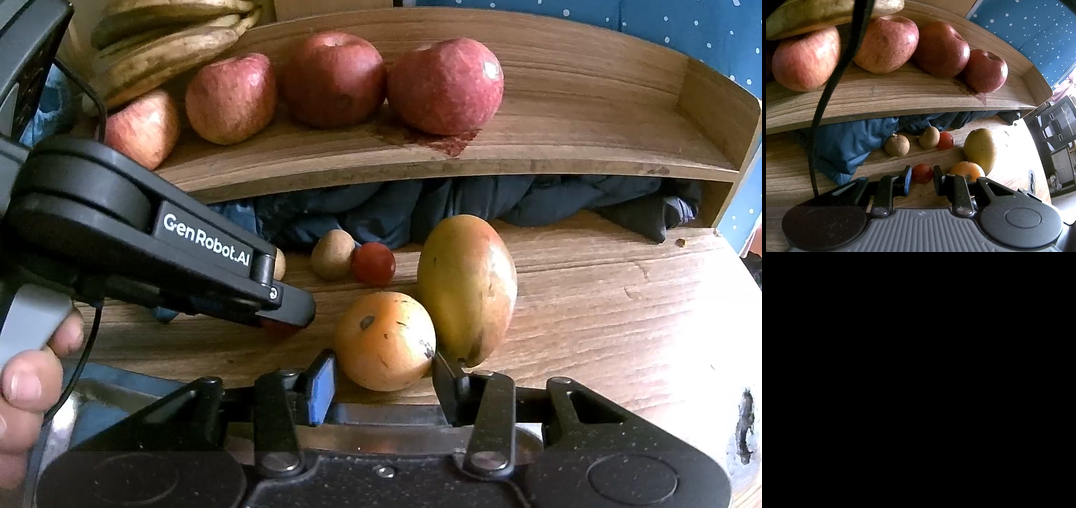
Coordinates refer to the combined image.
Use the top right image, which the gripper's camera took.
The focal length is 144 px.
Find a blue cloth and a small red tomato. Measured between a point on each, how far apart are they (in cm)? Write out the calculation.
Blue cloth: pixel (847, 147), depth ~ 12.2 cm
Small red tomato: pixel (922, 173), depth ~ 14.6 cm
Offset across the image ~ 7.6 cm
Depth offset = 14.6 - 12.2 = 2.4 cm
Distance = sqrt(offset across the image**2 + depth offset**2) = sqrt(7.6**2 + 2.4**2) = 8.0 cm
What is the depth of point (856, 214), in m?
0.054
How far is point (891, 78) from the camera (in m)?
0.138
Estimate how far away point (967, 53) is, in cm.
13.8
